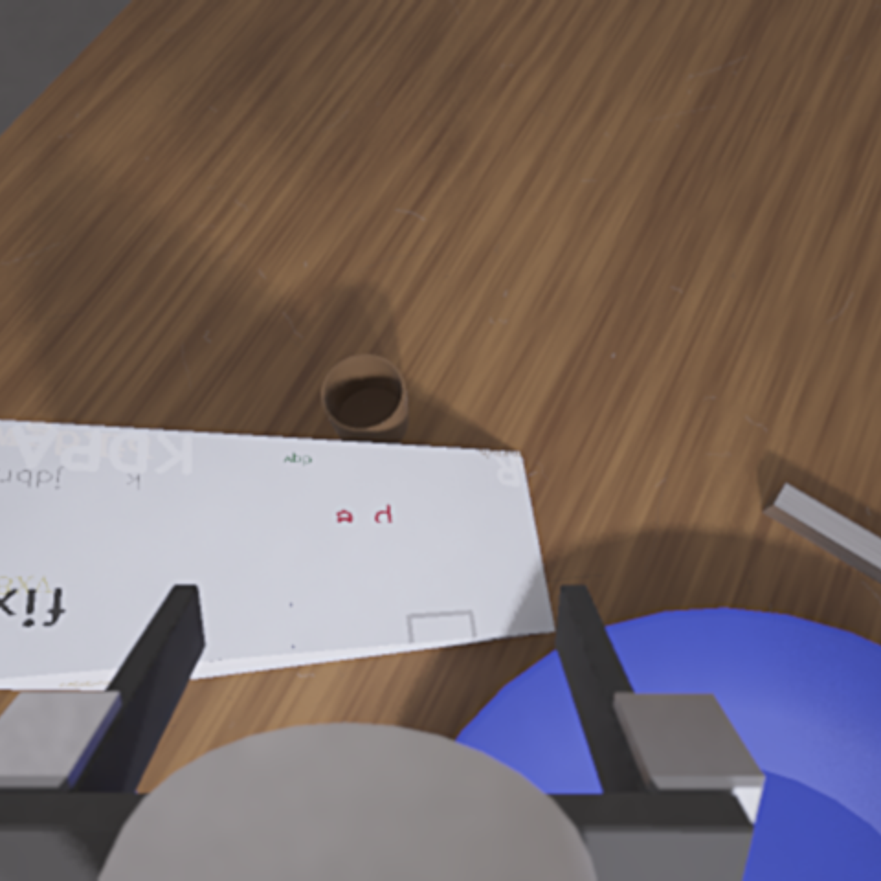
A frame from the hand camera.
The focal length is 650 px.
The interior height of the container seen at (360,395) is 28 mm.
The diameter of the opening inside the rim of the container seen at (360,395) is 32 mm.
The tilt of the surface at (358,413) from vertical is 90°.
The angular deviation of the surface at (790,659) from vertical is 68°.
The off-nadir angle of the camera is 21°.
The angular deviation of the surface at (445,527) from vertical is 61°.
